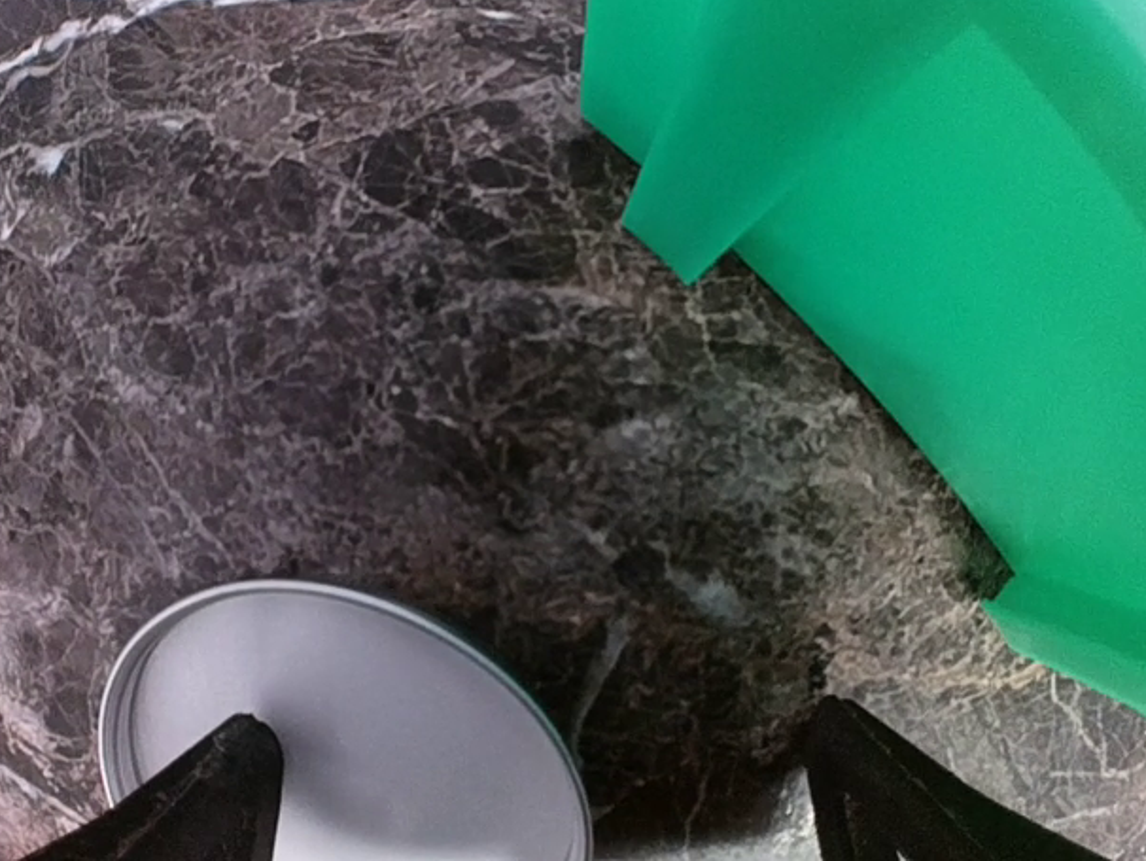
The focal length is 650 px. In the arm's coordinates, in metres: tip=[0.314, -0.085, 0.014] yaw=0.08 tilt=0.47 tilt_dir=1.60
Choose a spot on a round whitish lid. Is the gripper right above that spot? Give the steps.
Round whitish lid: pixel (422, 757)
Spot straight below the gripper: (547, 753)
Gap right in the image ≈ -0.020 m
Gap up in the image ≈ 0.000 m
Image right, in the arm's axes = (cos(yaw), sin(yaw)) = (cos(0.08), sin(0.08)) = (0.997, 0.080)
Image up, in the arm's axes = (-sin(yaw), cos(yaw)) = (-0.080, 0.997)
Move = gap right · image right + gap up · image up = -0.020 · (0.997, 0.080) + 0.000 · (-0.080, 0.997) = (-0.020, -0.002) m
Goal = tip + move = (0.314, -0.085) + (-0.020, -0.002) = (0.294, -0.087) m
Distance to move = √((-0.020)² + (-0.002)²) = 0.02010 m
Lined up (within 0.02 m)? 0.02010 ≥ 0.02, so no
